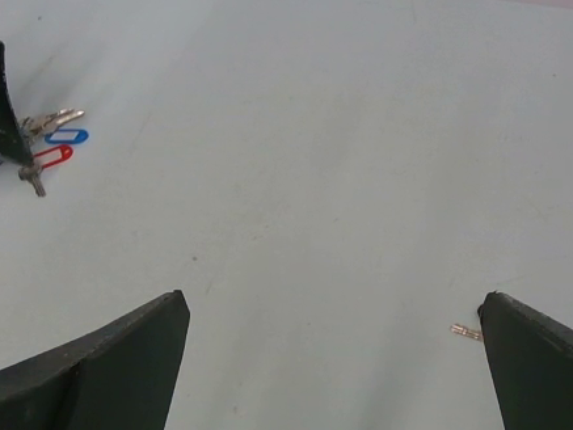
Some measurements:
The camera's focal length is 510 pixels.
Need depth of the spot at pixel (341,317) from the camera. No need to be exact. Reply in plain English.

Close to 42 centimeters.

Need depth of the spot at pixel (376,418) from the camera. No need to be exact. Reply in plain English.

Close to 37 centimeters.

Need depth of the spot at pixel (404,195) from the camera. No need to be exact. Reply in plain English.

Close to 48 centimeters.

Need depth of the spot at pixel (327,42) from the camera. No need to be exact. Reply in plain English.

Close to 62 centimeters.

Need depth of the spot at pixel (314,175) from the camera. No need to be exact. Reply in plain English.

Close to 51 centimeters.

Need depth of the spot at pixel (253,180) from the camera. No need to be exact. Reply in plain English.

Close to 52 centimeters.

